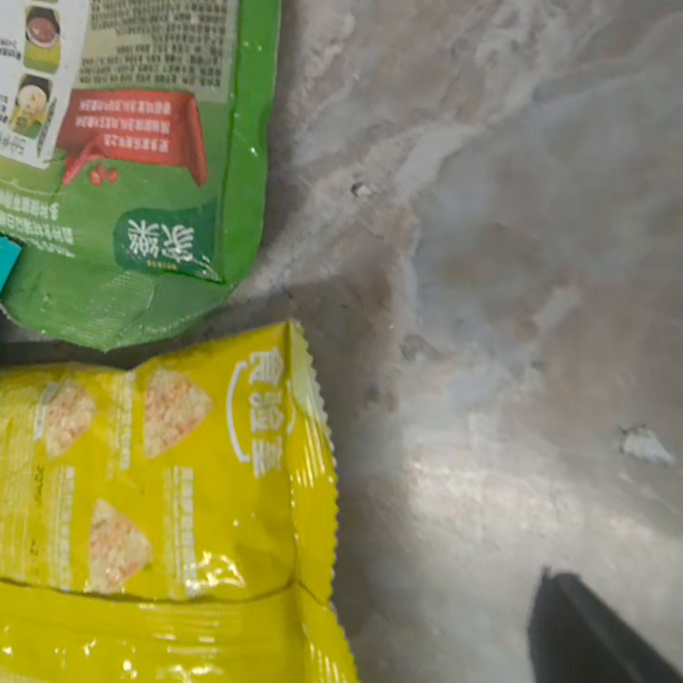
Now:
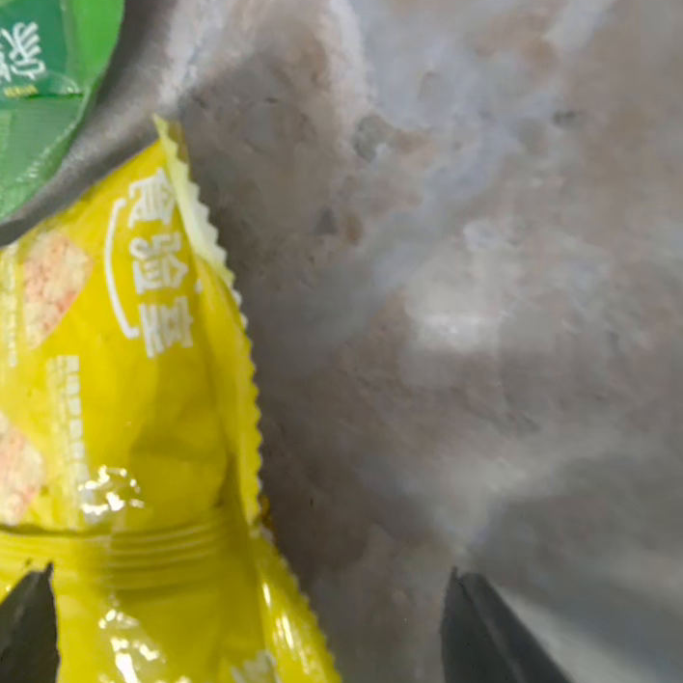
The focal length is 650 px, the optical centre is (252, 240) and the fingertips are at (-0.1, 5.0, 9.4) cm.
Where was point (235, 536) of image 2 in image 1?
[296, 609]
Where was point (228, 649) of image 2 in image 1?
out of view
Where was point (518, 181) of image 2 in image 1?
[505, 394]
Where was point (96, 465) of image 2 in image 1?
[201, 551]
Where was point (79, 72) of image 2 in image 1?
[220, 267]
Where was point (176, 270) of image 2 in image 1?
[277, 417]
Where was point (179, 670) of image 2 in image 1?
out of view
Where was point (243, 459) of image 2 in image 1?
[315, 554]
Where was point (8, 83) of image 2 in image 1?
[153, 258]
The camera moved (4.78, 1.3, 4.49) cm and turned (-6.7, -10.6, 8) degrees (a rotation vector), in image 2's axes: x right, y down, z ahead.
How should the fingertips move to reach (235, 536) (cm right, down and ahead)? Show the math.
Same point in image 1: (296, 609)
Lens distortion: small
Without the rotation = (296, 609) rotated by (6.7, 10.6, -8) degrees = (459, 508)
Disparity in x = 459 − 235 = 224 px
Pixels from centre = 459 − 252 = 207 px
Depth = (focal length × move right − pixels from centre × move ahead) / disparity = (650 × 4.78 − 207 × 4.49) / 224 = (3107 − 929.43) / 224 = 2177.57 / 224 = 9.7 cm
Right of the camera ≈ -0.2 cm
Down from the camera ≈ 4.2 cm
From the fingertips = (right, down, depth) − fingertips = (-0.2, 4.2, 9.7) − (-0.1, 5.0, 9.4) = (-0.1, -0.8, 0.3) cm
Would closing now pinch that exact spot? maybe
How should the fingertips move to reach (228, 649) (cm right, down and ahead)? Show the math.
Same point in image 1: out of view, so can't triangulate
Depth ≈ 9.5 cm
Right of the camera ≈ -0.3 cm
Down from the camera ≈ 5.6 cm
From the fingertips = (right, down, depth) − fingertips = (-0.3, 5.6, 9.5) − (-0.1, 5.0, 9.4) = (-0.2, 0.6, 0.1) cm
Would closing now pinch that exact spot? yes
